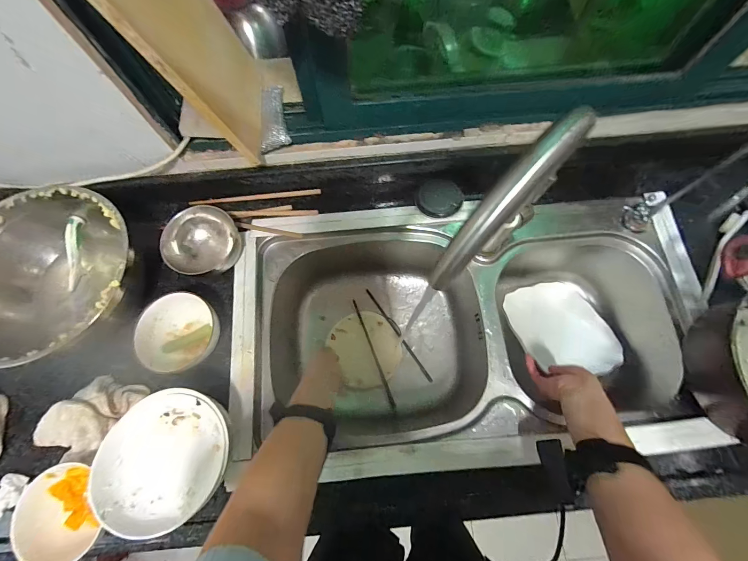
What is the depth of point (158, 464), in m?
0.37
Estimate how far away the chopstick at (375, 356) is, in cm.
66.7
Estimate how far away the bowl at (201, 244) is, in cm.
51.9
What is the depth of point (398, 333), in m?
0.68
